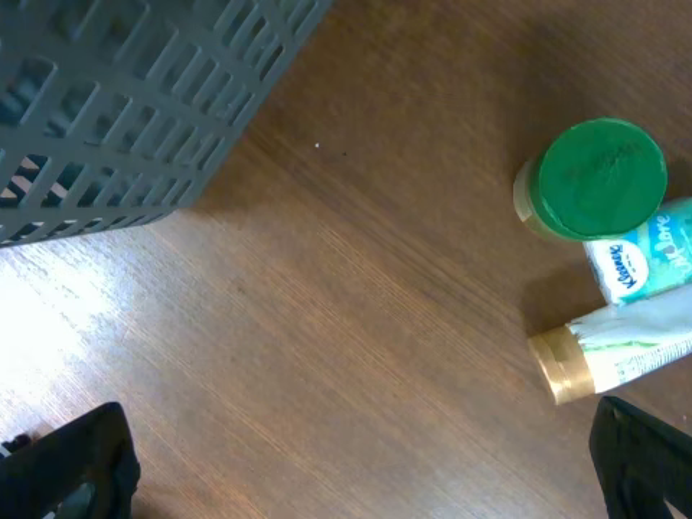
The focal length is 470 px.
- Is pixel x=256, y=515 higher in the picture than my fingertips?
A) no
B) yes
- A)
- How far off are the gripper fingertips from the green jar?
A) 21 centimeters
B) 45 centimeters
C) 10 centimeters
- A)
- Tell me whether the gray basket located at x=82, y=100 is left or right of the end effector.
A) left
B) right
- A)
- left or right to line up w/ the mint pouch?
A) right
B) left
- A)
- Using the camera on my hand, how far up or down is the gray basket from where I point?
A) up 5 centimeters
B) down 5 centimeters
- A)
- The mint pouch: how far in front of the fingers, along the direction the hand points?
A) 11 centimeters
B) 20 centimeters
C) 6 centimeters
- B)
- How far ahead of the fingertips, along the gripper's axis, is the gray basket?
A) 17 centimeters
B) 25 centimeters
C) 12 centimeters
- C)
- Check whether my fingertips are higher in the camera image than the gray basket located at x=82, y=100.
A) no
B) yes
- A)
